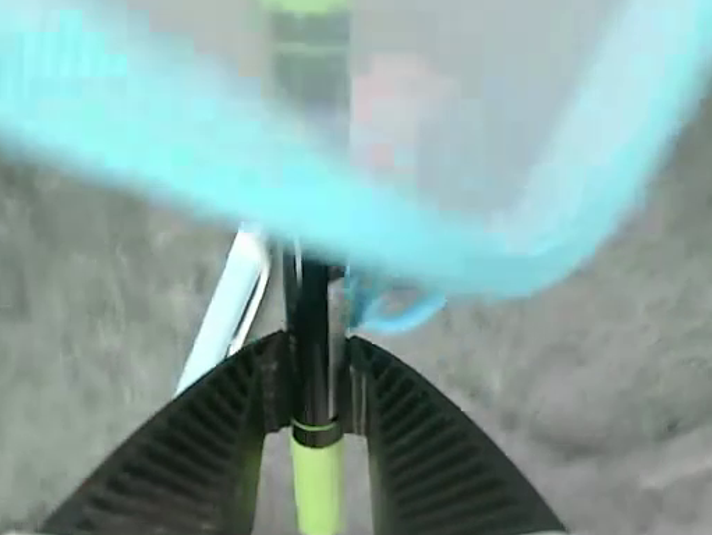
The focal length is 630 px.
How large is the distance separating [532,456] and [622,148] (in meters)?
0.12

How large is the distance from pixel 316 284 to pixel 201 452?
0.04 meters

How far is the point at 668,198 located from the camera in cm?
18.2

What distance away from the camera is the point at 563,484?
24.6 centimetres

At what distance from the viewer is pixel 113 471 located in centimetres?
9.1

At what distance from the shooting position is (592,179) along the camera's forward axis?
0.18 meters

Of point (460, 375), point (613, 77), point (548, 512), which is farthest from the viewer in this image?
point (460, 375)

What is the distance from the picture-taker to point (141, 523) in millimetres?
83

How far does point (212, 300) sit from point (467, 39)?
110 mm

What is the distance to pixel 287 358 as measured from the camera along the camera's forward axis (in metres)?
0.13

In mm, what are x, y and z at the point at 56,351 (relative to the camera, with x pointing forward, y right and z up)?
(217, -103, -29)

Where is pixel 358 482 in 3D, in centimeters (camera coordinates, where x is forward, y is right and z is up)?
(25.0, 0.1, -8.4)

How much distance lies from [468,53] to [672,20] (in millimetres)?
50

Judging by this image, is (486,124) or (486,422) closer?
(486,124)

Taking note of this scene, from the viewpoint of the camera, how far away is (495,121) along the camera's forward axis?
171 mm

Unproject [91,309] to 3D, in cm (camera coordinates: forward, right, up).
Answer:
(20.7, -8.7, -1.4)

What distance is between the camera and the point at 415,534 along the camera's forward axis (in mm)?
85

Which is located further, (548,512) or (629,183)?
(629,183)

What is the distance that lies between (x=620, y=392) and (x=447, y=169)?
106 millimetres

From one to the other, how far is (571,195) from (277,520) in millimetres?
176

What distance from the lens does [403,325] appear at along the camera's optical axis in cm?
20.3

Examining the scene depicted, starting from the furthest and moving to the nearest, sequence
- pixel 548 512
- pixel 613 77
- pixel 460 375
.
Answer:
pixel 460 375
pixel 613 77
pixel 548 512
